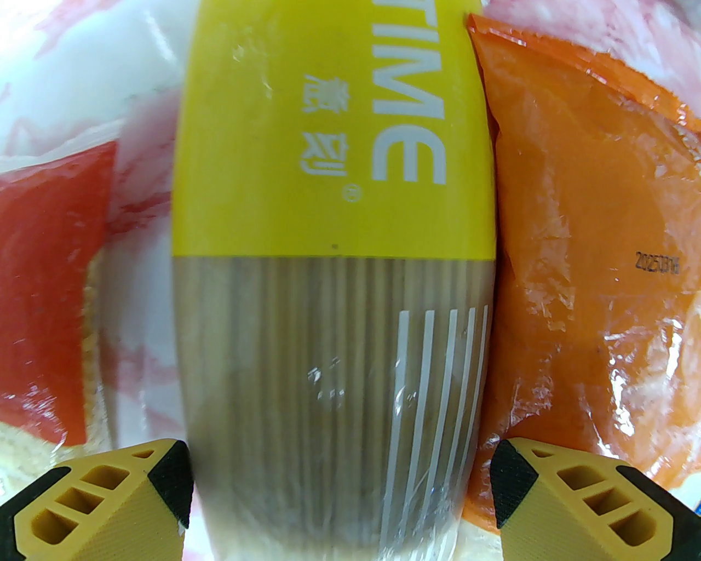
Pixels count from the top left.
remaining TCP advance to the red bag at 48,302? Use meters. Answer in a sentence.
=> Along where the gripper points, the separation between its tips and the red bag at 48,302 is 0.006 m.
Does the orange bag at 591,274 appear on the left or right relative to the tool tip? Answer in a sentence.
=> The side of the gripper that the orange bag at 591,274 is on is the right.
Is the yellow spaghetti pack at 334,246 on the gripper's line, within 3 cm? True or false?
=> false
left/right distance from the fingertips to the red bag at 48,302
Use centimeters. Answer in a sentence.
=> With respect to the gripper tips, the lateral displacement of the red bag at 48,302 is 7.2 cm to the left.
